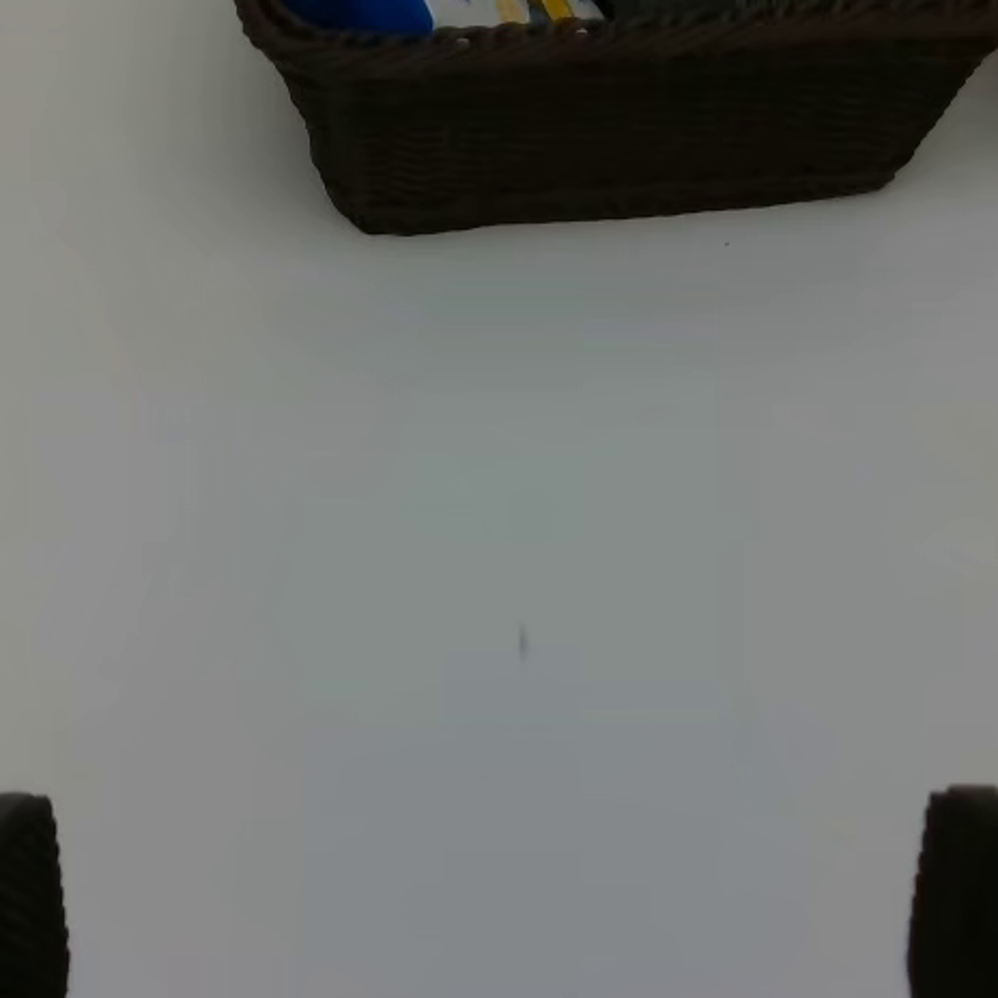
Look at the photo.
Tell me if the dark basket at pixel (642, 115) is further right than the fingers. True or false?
True.
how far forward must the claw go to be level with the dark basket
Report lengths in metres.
0.392
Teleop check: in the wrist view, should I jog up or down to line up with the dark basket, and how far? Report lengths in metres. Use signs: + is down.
-0.023
